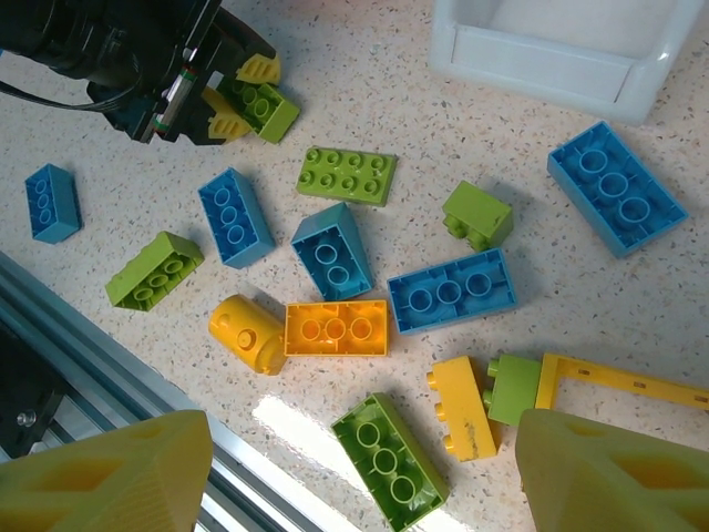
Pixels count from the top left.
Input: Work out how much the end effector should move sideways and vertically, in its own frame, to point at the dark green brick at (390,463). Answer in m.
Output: In the gripper's frame, pointing the fingers straight at the dark green brick at (390,463) calls for a shift of 0.016 m right and 0.121 m down.
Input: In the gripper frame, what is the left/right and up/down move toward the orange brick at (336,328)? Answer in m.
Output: The in-plane displacement from the gripper axis to the orange brick at (336,328) amounts to 0.014 m left and 0.072 m down.
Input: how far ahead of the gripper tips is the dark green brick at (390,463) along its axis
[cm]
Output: 9.2 cm or so.
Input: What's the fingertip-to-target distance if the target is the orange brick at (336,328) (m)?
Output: The fingertips are 0.163 m from the orange brick at (336,328).
